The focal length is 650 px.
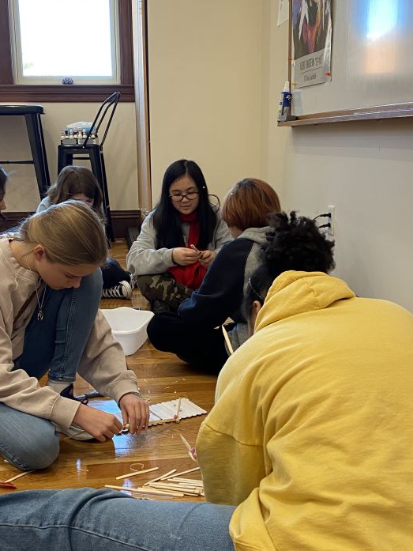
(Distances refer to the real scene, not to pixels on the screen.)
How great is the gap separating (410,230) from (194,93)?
6.13 feet

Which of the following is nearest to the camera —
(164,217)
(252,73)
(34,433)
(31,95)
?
(34,433)

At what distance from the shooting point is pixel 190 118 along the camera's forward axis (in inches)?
135

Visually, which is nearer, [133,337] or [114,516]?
[114,516]

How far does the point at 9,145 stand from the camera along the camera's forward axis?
496 cm

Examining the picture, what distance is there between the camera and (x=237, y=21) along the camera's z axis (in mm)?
3360

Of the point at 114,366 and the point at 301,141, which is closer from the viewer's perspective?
the point at 114,366

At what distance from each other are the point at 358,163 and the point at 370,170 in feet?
0.34

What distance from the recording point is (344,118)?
85.8 inches

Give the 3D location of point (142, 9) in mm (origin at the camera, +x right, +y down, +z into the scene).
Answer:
(-338, -1384, 3514)

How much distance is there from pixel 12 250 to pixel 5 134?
3.66m

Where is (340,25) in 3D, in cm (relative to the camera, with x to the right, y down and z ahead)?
(45, -83, 227)

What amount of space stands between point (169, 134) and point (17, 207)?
2.11 m

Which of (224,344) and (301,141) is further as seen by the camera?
(301,141)

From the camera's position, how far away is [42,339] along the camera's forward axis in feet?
5.64

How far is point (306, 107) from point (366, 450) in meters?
2.05

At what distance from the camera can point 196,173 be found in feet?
8.67

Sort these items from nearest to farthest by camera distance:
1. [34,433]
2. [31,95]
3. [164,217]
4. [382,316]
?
1. [382,316]
2. [34,433]
3. [164,217]
4. [31,95]

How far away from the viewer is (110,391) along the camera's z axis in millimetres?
1710

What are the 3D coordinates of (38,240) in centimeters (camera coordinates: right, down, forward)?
(-39, -8, 150)

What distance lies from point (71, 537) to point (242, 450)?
319 mm

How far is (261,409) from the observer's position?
0.92 metres

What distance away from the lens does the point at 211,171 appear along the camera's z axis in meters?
3.49
